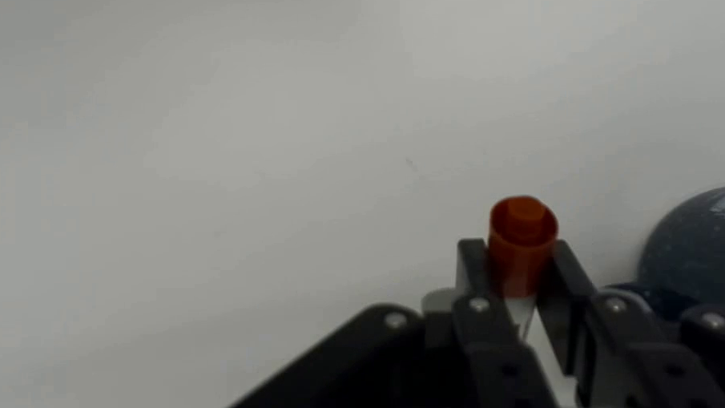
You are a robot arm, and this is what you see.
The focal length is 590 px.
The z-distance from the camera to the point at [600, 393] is 0.116 metres.
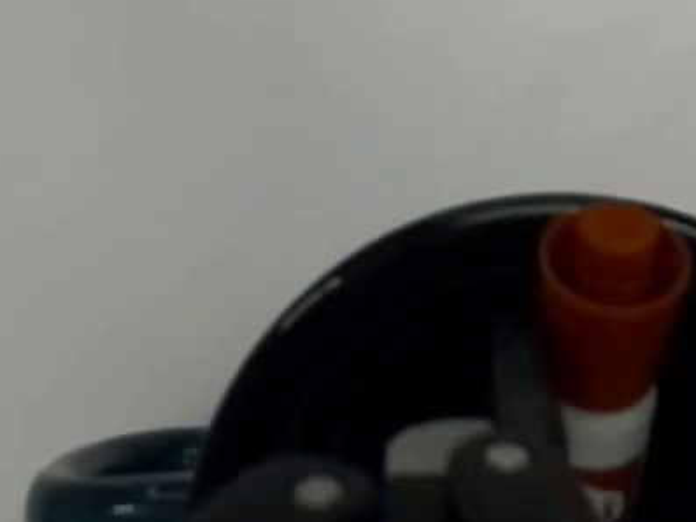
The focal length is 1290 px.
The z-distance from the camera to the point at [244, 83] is 0.271 metres.
